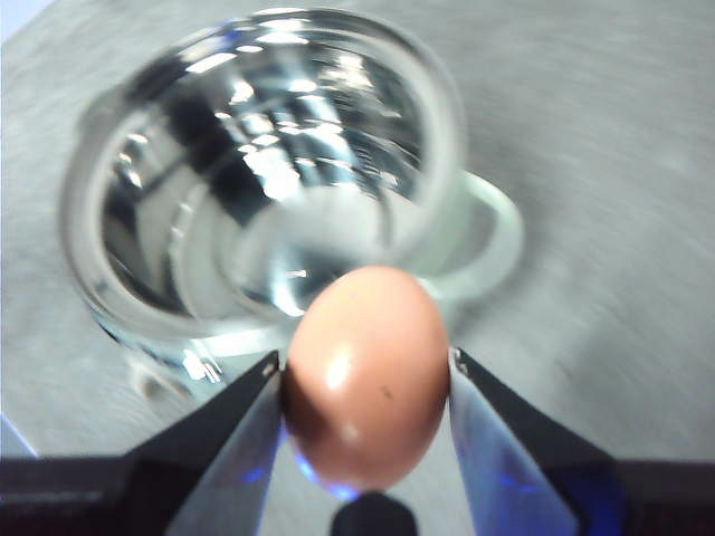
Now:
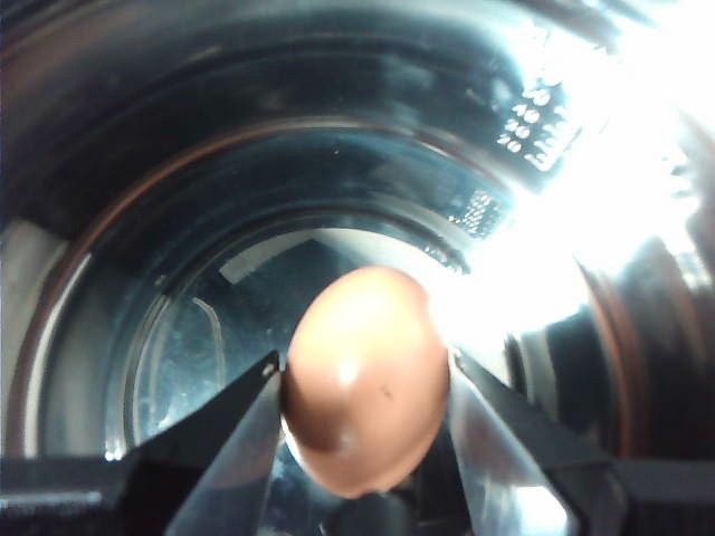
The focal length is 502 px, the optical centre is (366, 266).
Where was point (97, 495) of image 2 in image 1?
on the gripper
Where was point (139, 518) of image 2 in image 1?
on the gripper
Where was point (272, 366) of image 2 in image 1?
on the gripper
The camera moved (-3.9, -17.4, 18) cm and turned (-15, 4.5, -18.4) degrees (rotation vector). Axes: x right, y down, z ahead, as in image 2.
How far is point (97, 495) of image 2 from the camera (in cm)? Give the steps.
In image 1: it moves with the camera, so can't triangulate
Depth by eye: about 5.3 cm
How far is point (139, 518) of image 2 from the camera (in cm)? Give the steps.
In image 1: it moves with the camera, so can't triangulate
Depth by eye: about 6.1 cm
